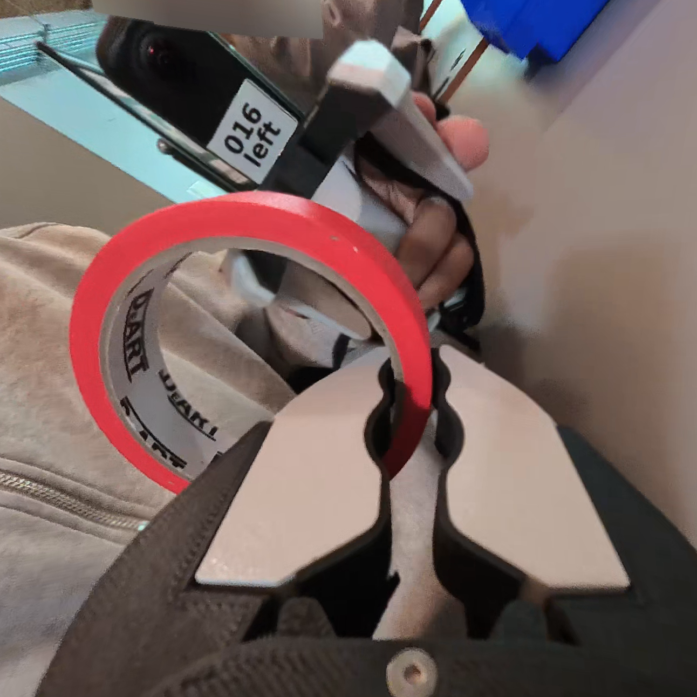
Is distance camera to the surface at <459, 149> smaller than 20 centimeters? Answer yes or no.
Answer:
Yes
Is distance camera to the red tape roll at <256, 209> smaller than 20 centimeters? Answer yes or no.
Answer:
Yes
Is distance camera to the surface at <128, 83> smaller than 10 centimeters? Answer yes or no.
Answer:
No
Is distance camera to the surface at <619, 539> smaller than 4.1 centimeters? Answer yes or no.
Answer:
No
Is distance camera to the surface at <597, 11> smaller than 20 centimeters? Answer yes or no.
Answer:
No
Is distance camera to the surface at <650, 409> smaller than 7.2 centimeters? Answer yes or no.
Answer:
No
